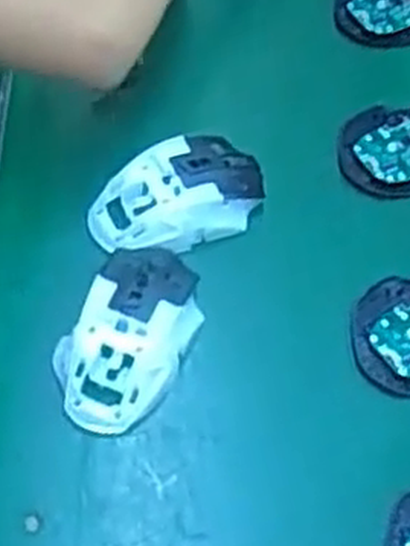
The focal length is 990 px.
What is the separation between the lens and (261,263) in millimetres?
630

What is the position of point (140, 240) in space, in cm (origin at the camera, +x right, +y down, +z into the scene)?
(-4.0, -2.0, 61.4)

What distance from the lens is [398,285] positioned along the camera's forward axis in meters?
0.632

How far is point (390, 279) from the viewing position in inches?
24.98

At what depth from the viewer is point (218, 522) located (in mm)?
546

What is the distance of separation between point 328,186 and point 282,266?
0.239ft

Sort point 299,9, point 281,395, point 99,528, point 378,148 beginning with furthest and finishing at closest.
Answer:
1. point 299,9
2. point 378,148
3. point 281,395
4. point 99,528

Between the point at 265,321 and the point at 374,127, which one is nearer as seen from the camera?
the point at 265,321

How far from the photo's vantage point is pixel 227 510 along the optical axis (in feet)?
1.805

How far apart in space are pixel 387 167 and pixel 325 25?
0.139 meters

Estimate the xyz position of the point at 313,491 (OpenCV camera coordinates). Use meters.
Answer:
(0.059, 0.118, 0.562)

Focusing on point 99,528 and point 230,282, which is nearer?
point 99,528

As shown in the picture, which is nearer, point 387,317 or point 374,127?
point 387,317

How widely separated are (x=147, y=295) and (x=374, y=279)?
0.155 metres

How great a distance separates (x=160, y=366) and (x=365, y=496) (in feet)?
0.429

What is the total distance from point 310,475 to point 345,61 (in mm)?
315

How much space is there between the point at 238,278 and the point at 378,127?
0.533 ft

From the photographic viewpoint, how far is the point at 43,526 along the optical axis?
1.749ft

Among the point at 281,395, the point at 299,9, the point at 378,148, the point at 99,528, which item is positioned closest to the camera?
the point at 99,528

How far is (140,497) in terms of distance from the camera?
544 mm

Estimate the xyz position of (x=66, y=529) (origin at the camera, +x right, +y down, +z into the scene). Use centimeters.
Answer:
(-7.3, 13.3, 53.3)

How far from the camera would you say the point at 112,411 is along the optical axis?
0.557 m

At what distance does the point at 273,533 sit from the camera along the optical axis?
54.6cm
